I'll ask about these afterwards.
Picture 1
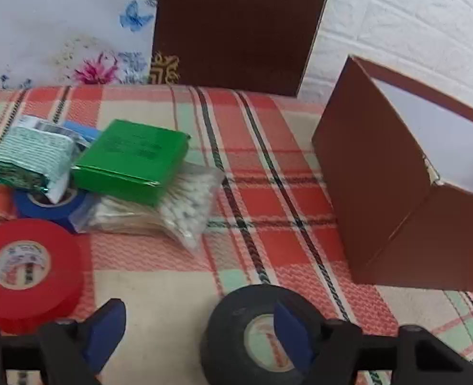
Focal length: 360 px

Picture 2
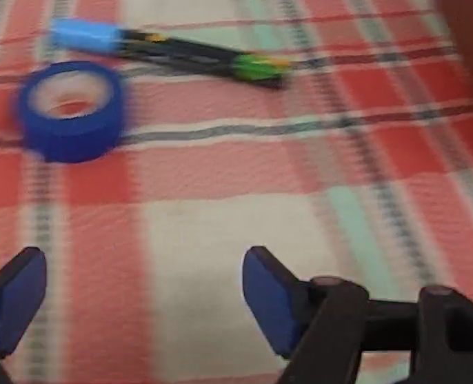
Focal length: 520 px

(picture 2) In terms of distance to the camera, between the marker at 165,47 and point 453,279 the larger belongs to the marker at 165,47.
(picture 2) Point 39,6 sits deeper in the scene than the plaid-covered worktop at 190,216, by 3.8 in.
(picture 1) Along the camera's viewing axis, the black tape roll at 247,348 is 7.2 in out.
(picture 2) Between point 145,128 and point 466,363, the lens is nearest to point 466,363.
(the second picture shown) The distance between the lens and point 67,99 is 9.4 in.
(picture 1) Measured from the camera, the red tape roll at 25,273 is 7.4 in away.
